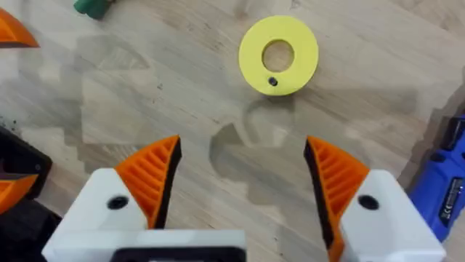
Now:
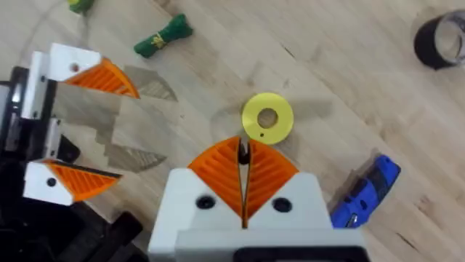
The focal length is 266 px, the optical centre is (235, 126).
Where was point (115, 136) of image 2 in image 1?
[86, 132]
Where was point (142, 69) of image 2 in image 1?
[98, 36]
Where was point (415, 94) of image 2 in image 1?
out of view
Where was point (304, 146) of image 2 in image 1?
[345, 89]
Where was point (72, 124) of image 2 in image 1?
[36, 128]
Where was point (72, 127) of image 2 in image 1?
[37, 132]
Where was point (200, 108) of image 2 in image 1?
[181, 68]
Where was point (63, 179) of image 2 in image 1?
out of view
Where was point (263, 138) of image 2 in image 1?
[277, 88]
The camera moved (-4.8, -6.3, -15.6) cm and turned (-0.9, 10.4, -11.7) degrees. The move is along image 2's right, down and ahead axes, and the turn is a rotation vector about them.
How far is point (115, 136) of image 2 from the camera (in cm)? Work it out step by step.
In image 1: (86, 132)
Lens distortion: small
Without the rotation = (86, 132) rotated by (0.9, -10.4, 11.7) degrees = (17, 89)
Disparity in x = 17 - 115 = -98 px
Pixels from centre = 17 - 235 = -218 px
Depth = (focal length * move right - pixels from centre * move ahead) / disparity = (266 * (-4.8) - (-218) * (-15.6)) / (-98) = (-1276.8 - 3400.8) / (-98) = -4677.6 / (-98) = 47.7 cm
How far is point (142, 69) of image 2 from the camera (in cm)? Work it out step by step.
In image 1: (98, 36)
Lens distortion: small
Without the rotation = (98, 36) rotated by (0.9, -10.4, 11.7) degrees = (54, -14)
Disparity in x = 54 - 142 = -88 px
Pixels from centre = 54 - 235 = -181 px
Depth = (focal length * move right - pixels from centre * move ahead) / disparity = (266 * (-4.8) - (-181) * (-15.6)) / (-88) = (-1276.8 - 2823.6) / (-88) = -4100.4 / (-88) = 46.6 cm
